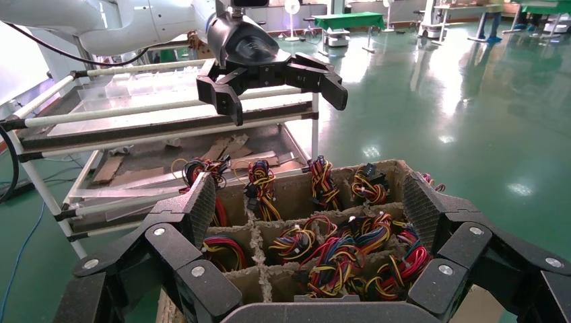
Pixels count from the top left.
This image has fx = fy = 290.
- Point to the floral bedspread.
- not in this picture
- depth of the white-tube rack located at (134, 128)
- 101.1 cm
